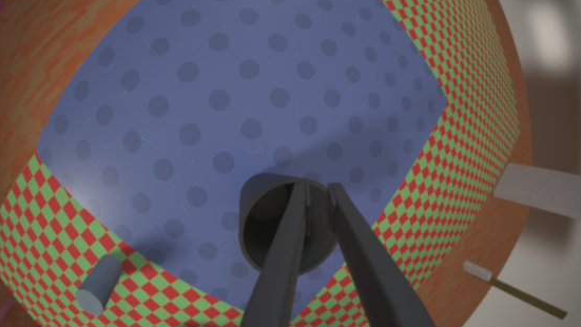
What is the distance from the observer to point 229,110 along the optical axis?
0.217 m

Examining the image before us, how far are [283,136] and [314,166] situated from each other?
0.050 m

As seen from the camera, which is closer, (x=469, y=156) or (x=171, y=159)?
(x=171, y=159)

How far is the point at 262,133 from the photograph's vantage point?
0.756 ft

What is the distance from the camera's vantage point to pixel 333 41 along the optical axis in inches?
9.55

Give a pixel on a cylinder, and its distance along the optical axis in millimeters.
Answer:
(99,285), 139 millimeters

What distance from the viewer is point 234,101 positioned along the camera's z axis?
0.217 metres

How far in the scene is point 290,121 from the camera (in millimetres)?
238

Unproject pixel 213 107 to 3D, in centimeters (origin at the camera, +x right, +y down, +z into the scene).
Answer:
(-7.6, -5.5, 21.1)

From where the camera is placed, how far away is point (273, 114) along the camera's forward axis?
23.2 centimetres

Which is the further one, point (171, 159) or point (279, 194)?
point (279, 194)

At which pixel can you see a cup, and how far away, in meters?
(271, 218), 0.240 meters

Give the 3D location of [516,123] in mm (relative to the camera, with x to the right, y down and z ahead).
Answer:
(759, -147, 487)

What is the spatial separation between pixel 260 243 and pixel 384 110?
22.4 centimetres

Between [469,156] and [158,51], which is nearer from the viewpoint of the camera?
[158,51]

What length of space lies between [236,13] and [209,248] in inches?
10.01

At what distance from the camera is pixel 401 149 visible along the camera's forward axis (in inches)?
11.61

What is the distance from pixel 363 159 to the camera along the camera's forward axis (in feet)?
0.902

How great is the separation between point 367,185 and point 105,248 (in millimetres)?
333
